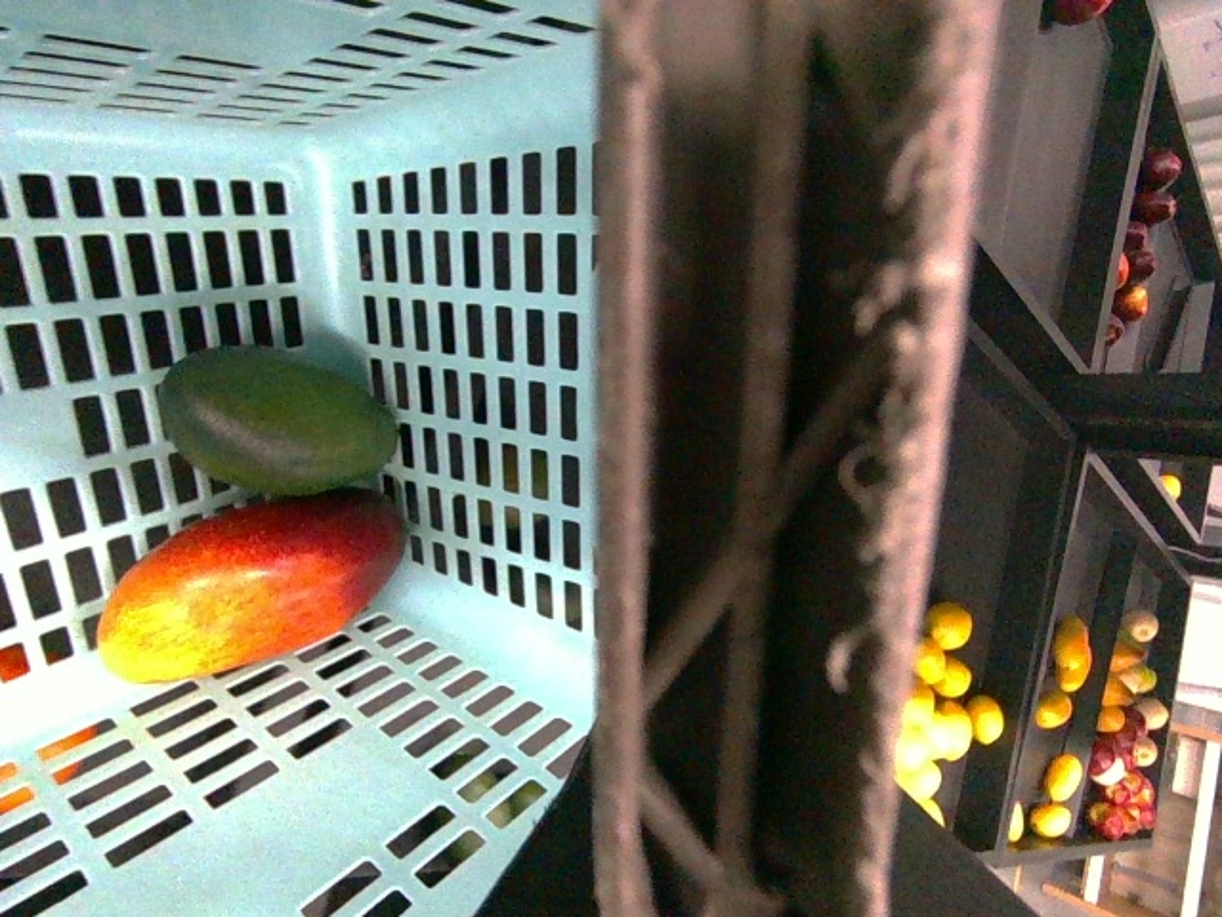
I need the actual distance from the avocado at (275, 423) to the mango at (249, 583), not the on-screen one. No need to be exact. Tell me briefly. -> Around 6 cm.
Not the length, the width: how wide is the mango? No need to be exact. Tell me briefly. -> About 6 cm across.
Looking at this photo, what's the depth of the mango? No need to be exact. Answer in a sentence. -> The camera is 26 cm from the mango.
